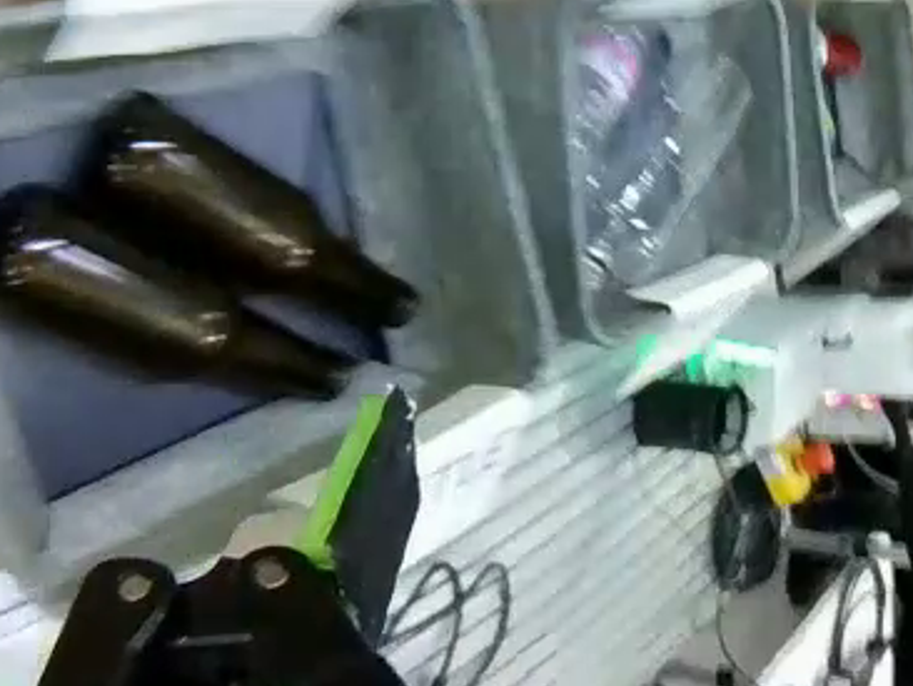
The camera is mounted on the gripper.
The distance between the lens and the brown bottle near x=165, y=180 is 36.3 centimeters.
